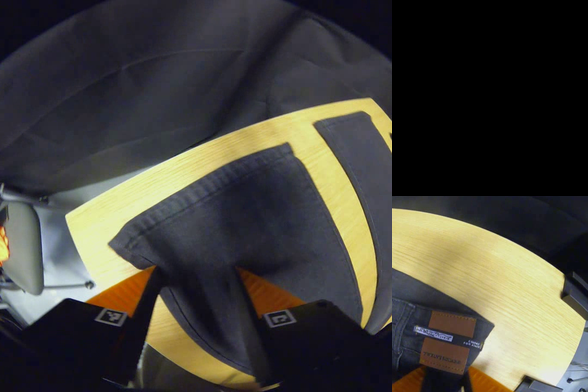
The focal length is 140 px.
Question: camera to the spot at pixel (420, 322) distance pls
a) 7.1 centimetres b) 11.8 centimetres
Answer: b)

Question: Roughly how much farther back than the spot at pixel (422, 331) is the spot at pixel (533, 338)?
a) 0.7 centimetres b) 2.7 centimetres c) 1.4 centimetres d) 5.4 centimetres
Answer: d)

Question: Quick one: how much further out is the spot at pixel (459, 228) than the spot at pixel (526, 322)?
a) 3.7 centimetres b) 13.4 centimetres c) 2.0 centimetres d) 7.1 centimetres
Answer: a)

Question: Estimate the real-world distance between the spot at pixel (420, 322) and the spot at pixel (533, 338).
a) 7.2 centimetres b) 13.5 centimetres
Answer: b)

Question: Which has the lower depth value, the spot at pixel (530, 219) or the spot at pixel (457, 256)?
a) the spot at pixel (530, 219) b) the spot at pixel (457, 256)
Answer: b)

